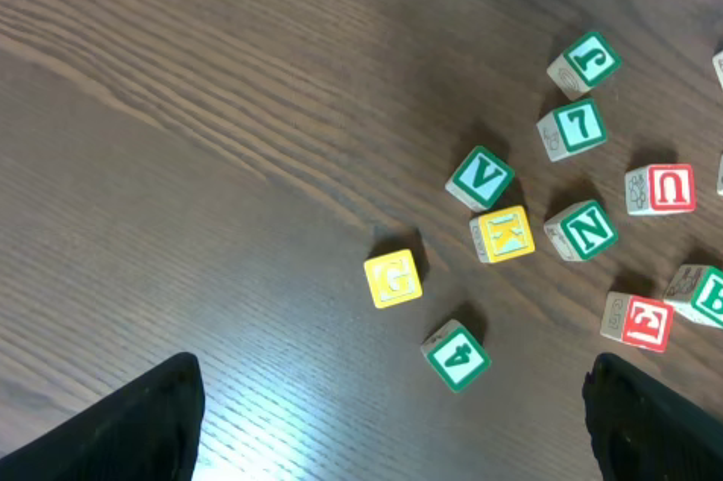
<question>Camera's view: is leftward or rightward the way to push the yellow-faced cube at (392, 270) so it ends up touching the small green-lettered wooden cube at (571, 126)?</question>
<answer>rightward</answer>
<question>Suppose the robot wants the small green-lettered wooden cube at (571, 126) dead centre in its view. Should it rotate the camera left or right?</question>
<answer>right</answer>
